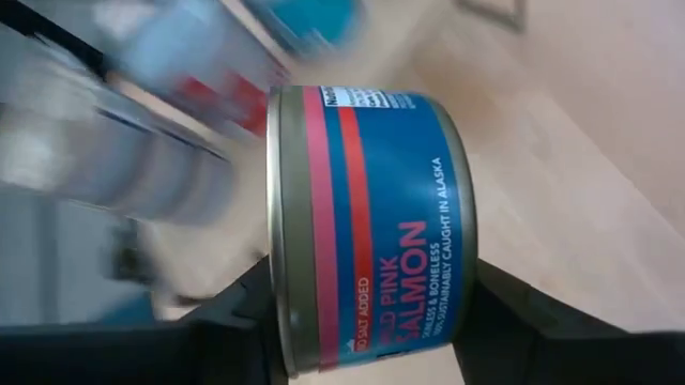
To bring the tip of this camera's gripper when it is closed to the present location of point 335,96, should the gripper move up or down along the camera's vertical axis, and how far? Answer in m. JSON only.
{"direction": "up", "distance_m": 0.041}

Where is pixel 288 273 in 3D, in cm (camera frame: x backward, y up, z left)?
(-6.4, -1.5, 1.0)

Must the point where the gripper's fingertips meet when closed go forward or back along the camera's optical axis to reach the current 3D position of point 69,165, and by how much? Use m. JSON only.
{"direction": "forward", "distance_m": 0.085}

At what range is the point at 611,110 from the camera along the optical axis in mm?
326

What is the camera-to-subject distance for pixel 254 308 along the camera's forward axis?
0.063 m

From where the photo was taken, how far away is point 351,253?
6.6cm

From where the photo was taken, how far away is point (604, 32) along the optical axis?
0.343 m

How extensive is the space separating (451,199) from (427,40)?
40.2cm

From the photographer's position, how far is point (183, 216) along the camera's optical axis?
28.0 cm

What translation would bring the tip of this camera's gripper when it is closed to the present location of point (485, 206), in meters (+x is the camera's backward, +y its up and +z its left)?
(-0.239, 0.006, -0.132)

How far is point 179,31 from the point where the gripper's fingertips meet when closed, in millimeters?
193

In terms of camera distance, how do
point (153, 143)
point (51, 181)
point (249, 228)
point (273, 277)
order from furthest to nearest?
1. point (249, 228)
2. point (153, 143)
3. point (51, 181)
4. point (273, 277)

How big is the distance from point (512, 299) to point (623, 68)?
14.97 inches

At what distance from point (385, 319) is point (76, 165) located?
0.690ft

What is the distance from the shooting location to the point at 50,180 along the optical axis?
0.638 feet

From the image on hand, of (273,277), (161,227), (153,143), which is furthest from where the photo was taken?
(161,227)

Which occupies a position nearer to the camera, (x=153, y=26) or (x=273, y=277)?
(x=273, y=277)

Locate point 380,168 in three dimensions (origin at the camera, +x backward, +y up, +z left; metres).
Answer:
(-0.070, 0.005, -0.007)

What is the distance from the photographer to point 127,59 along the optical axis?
0.217 m

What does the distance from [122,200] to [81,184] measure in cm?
3.0

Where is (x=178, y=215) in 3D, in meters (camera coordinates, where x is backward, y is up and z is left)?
(-0.277, -0.017, 0.134)

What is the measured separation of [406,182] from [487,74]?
36.6 cm

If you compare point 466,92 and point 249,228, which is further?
point 466,92

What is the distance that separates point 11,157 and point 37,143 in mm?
18

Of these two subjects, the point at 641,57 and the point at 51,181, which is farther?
the point at 641,57

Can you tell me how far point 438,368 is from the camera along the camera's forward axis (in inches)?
13.04

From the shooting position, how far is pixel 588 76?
34.0 centimetres
